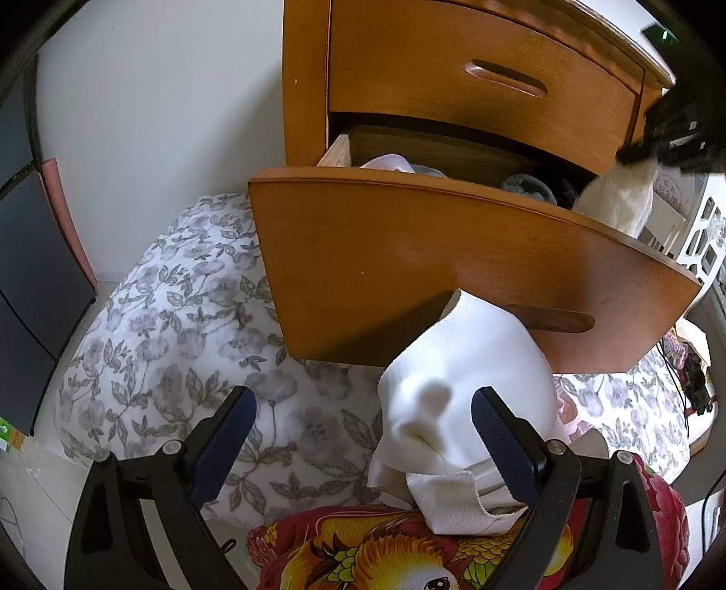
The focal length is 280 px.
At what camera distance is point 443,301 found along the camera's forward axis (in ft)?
0.520

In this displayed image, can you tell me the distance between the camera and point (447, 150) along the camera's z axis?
346mm

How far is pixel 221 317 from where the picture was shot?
0.390 meters

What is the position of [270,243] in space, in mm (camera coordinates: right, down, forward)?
(-48, -36, 137)

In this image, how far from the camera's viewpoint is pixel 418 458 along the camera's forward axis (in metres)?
0.116

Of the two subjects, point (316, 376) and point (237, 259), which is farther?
point (237, 259)

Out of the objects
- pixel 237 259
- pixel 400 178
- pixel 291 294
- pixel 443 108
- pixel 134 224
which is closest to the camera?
pixel 400 178

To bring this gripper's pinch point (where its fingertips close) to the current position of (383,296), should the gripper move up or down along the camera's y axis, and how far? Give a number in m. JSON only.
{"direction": "up", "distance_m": 0.044}

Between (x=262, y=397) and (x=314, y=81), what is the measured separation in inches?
14.24

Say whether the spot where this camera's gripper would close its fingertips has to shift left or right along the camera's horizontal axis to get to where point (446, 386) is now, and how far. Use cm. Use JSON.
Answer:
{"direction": "right", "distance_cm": 4.2}

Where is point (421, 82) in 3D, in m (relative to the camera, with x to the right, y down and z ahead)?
(0.060, -0.231, 0.206)

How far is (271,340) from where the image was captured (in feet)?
1.211

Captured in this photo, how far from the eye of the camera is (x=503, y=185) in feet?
1.021

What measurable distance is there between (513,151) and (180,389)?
1.935 ft

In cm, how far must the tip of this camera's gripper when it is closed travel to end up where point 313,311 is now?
6.4

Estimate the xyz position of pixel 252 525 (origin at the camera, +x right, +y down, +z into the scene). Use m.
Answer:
(-0.115, 0.224, 0.211)

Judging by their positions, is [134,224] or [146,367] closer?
[146,367]

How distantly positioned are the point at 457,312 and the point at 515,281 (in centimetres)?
4.4

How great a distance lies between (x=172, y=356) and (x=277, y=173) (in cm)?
35.2

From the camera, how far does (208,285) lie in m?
0.433

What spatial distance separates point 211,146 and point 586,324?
2.860 feet

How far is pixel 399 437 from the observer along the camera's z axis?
0.121 meters

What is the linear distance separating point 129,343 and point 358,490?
1.364ft

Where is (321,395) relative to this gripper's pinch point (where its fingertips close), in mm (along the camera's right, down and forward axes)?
(-49, 66, 192)

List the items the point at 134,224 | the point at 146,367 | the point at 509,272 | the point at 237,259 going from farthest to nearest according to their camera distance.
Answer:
the point at 134,224, the point at 237,259, the point at 146,367, the point at 509,272

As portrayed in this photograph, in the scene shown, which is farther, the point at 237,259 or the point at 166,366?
the point at 237,259

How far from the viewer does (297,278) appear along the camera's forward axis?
0.155 meters
